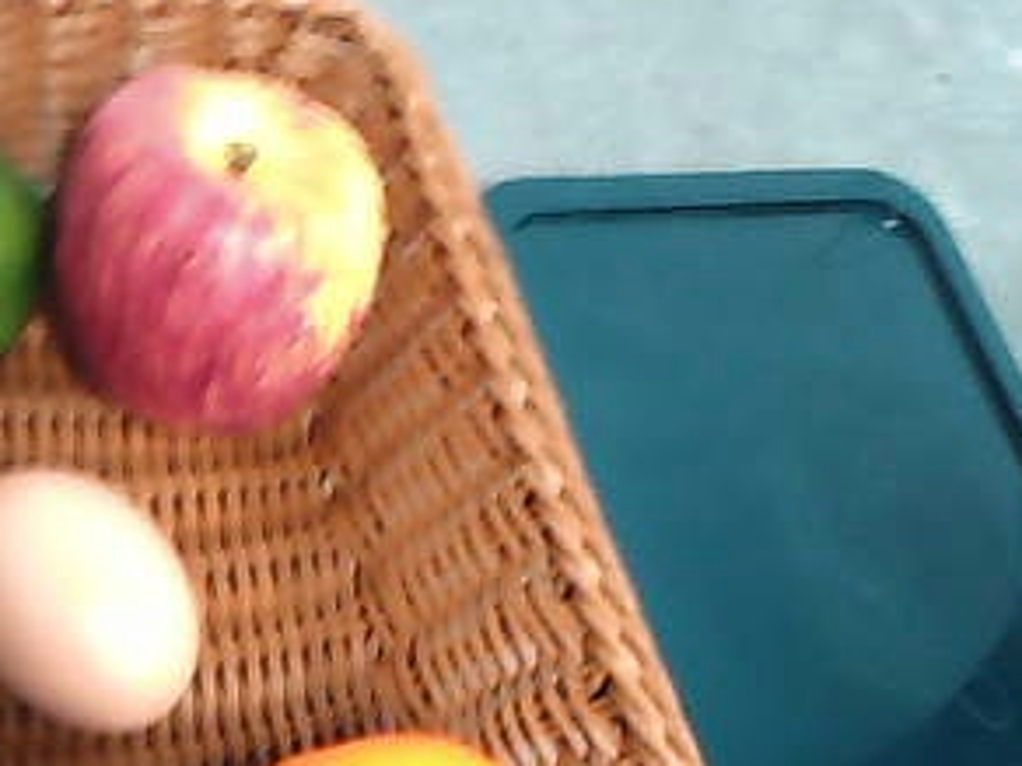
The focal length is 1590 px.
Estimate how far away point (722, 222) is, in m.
0.480
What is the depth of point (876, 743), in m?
0.403
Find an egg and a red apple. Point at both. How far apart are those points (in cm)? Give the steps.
Egg: pixel (75, 603), depth ≈ 30.1 cm
Red apple: pixel (222, 194), depth ≈ 32.2 cm
Offset across the image ≈ 8.7 cm
Depth offset = 32.2 - 30.1 = 2.1 cm
Total distance = √(offset across the image² + depth offset²) = √(8.7² + 2.1²) = 8.9 cm
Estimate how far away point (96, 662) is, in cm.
30.0
